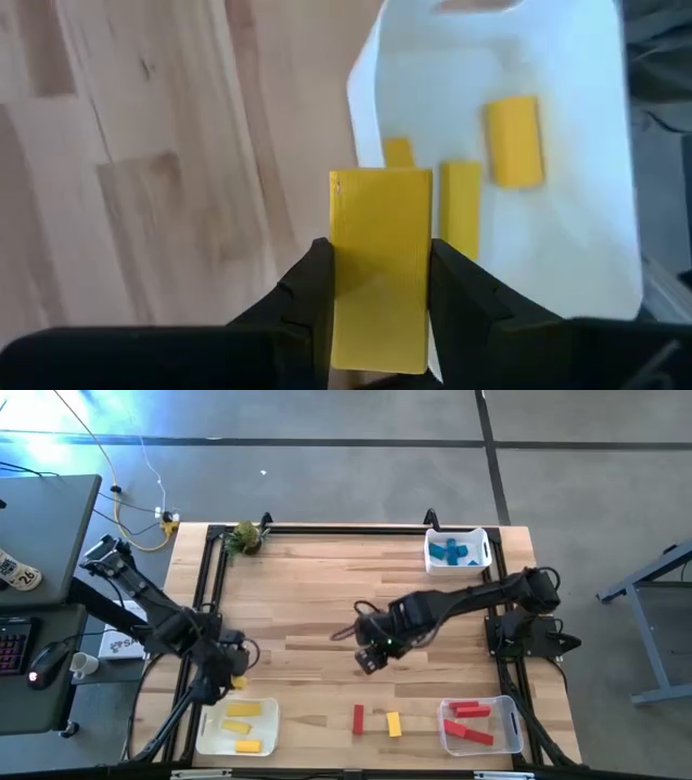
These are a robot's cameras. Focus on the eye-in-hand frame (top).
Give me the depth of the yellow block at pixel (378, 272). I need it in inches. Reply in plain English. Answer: From where the picture was taken, the yellow block at pixel (378, 272) is about 3.8 in away.
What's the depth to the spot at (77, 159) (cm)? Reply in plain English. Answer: Looking through the camera, the spot at (77, 159) is about 20.4 cm away.
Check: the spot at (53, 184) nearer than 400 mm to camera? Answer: yes
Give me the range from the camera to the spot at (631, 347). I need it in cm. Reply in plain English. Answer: From the lens, the spot at (631, 347) is about 3.8 cm away.
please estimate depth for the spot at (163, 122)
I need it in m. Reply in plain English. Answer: The spot at (163, 122) sits 0.214 m from the camera.
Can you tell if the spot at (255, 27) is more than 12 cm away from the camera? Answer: yes
